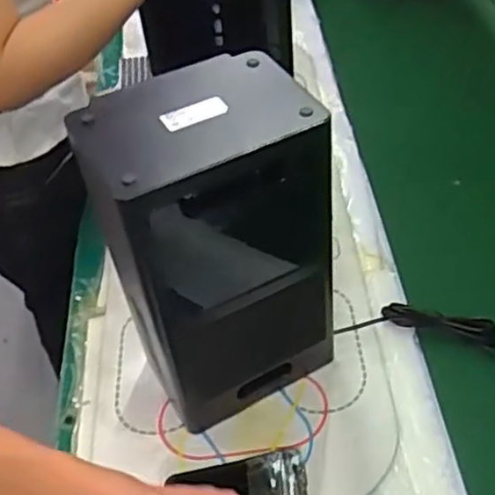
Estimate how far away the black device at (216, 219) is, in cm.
69.1
